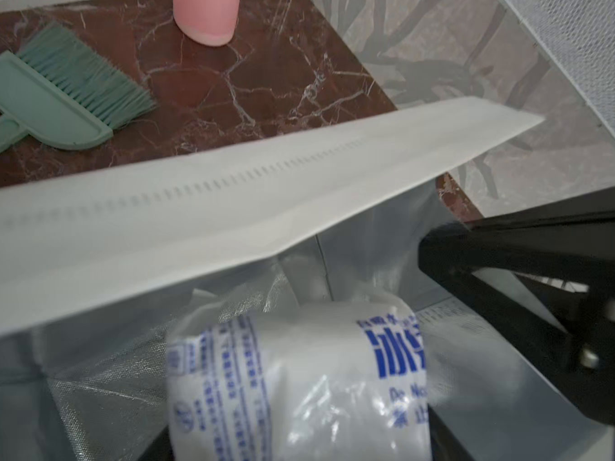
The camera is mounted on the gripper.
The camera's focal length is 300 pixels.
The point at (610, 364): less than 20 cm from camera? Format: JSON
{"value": true}
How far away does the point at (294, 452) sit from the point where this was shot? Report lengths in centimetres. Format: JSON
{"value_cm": 6.4}
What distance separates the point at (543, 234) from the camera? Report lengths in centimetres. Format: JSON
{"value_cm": 10.3}
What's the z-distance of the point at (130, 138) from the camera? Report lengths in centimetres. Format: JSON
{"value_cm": 34.8}
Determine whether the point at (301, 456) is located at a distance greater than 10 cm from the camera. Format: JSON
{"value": false}
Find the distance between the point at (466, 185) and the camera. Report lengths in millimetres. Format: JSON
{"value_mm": 627}
